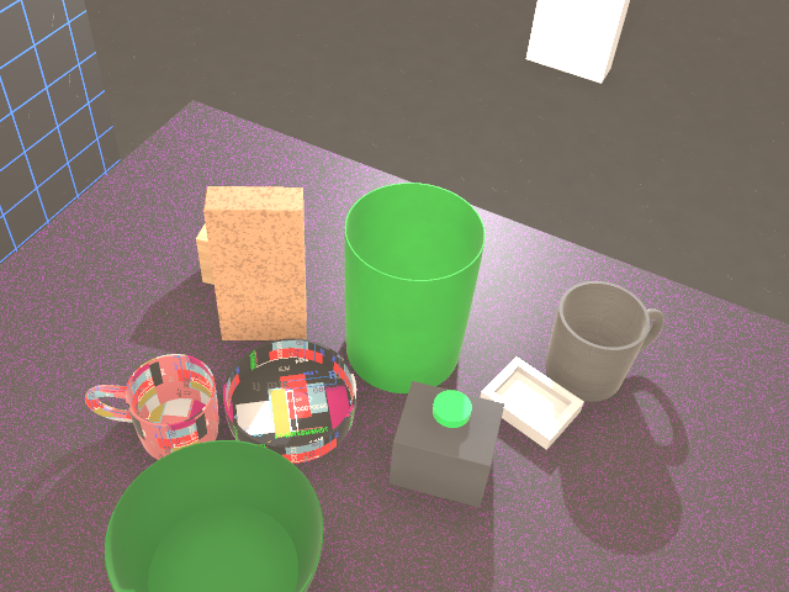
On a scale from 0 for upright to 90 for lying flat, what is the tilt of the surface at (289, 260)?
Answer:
~0 degrees
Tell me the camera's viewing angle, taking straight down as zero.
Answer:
~42 degrees
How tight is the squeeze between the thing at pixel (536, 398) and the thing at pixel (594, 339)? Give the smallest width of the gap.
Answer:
~6 millimeters
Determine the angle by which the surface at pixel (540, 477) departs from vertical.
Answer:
~90 degrees
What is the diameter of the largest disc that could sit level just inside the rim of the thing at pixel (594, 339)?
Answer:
~75 millimeters
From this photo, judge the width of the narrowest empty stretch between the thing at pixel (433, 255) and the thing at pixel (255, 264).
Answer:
~36 millimeters
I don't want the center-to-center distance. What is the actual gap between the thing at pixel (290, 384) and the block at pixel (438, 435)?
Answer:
~47 millimeters
